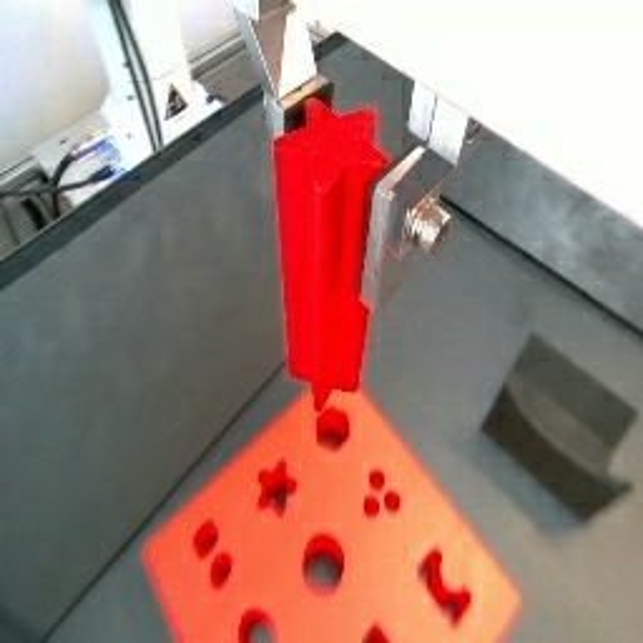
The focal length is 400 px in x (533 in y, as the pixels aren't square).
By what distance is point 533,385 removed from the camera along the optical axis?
46.2 centimetres

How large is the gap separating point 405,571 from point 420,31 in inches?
12.91

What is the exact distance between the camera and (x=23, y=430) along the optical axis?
0.338 metres

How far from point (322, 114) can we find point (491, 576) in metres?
0.327

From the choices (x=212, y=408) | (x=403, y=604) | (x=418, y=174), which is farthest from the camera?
(x=212, y=408)

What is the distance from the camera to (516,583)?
37.3cm

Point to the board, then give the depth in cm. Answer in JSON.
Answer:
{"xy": [327, 548], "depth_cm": 36.3}

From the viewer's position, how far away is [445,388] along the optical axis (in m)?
0.470

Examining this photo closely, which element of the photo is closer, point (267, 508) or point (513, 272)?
point (267, 508)

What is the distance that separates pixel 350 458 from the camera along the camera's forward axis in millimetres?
379

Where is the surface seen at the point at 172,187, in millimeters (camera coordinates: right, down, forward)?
(-148, -107, 408)

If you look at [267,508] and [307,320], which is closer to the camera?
[307,320]

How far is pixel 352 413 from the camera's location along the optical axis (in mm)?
401

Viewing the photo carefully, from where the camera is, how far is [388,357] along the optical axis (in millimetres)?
490

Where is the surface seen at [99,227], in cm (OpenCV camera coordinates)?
(-20.4, -6.9, 37.1)

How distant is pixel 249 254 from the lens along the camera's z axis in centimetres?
45.5

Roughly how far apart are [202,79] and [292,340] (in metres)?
0.819

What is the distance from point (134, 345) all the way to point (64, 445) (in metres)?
0.090
